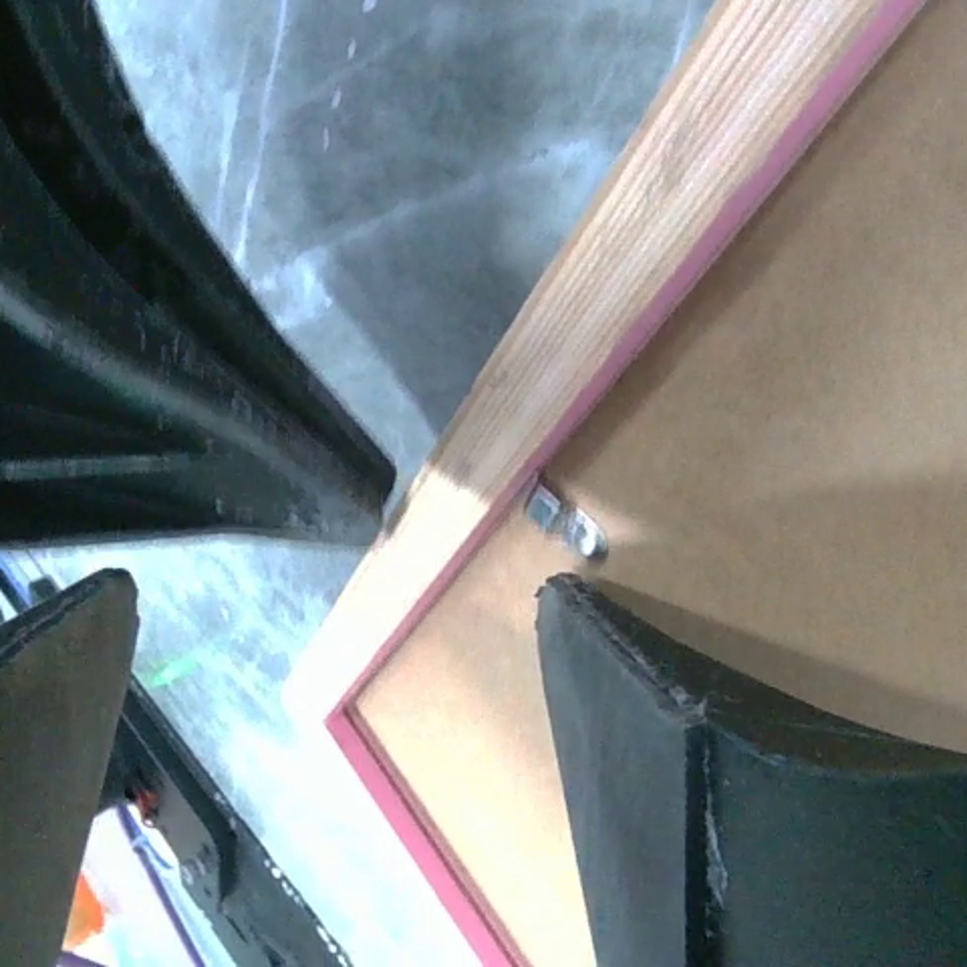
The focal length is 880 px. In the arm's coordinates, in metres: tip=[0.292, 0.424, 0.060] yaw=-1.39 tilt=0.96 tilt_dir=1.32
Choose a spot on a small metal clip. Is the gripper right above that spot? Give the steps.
Small metal clip: at (567, 520)
Where the gripper would land: (448, 539)
Gap right in the image ≈ 0.018 m
Gap up in the image ≈ 0.009 m
Image right, in the arm's axes = (cos(yaw), sin(yaw)) = (cos(-1.39), sin(-1.39)) = (0.180, -0.984)
Image up, in the arm's axes = (-sin(yaw), cos(yaw)) = (0.984, 0.180)
Move = gap right * image right + gap up * image up = 0.018 * (0.180, -0.984) + 0.009 * (0.984, 0.180) = (0.012, -0.016) m
Goal = tip + move = (0.292, 0.424) + (0.012, -0.016) = (0.304, 0.408) m
Length of the move = sqrt(0.012^2 + (-0.016)^2) = 0.02000 m
Lined up (within 0.02 m)? 0.02000 >= 0.02, so no
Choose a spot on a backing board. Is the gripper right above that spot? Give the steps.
Backing board: at (951, 363)
Where the gripper would land: (448, 539)
Gap right in the image ≈ 0.066 m
Gap up in the image ≈ 0.052 m
Image right, in the arm's axes = (cos(yaw), sin(yaw)) = (cos(-1.39), sin(-1.39)) = (0.180, -0.984)
Image up, in the arm's axes = (-sin(yaw), cos(yaw)) = (0.984, 0.180)
Move = gap right * image right + gap up * image up = 0.066 * (0.180, -0.984) + 0.052 * (0.984, 0.180) = (0.063, -0.056) m
Goal = tip + move = (0.292, 0.424) + (0.063, -0.056) = (0.355, 0.368) m
Length of the move = sqrt(0.063^2 + (-0.056)^2) = 0.084 m
Lined up (within 0.02 m)? 0.084 >= 0.02, so no
